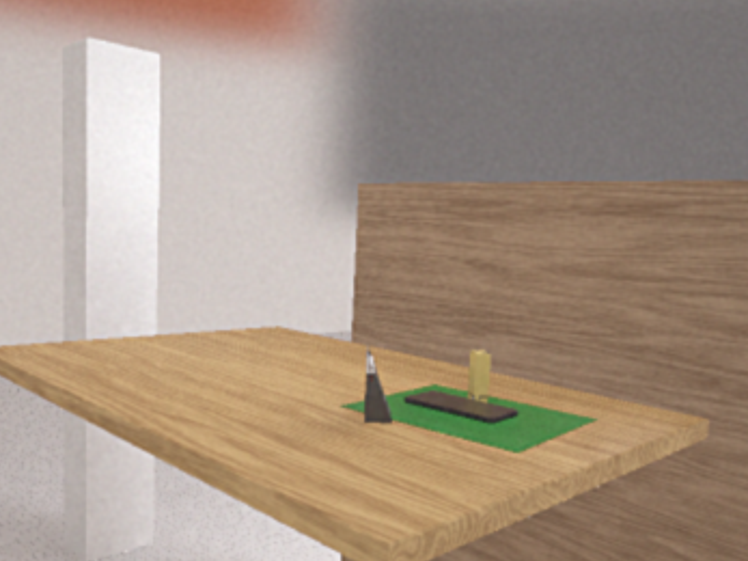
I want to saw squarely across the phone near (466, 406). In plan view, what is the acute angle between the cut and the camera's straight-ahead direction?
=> 41 degrees.
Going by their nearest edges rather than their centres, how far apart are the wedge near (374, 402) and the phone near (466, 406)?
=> 5 cm.
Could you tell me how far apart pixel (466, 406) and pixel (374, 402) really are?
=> 15 cm.
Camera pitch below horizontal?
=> 4 degrees.
